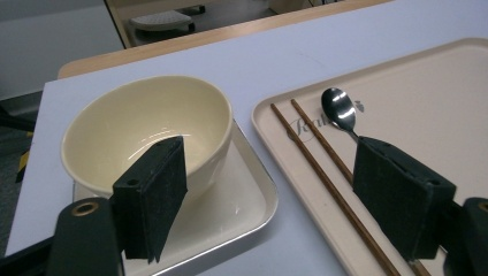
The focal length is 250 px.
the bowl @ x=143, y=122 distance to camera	23.2 cm
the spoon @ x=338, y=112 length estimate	4.6 cm
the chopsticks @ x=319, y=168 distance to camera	22.1 cm
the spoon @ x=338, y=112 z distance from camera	25.8 cm
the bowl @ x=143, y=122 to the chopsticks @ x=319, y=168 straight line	16.6 cm
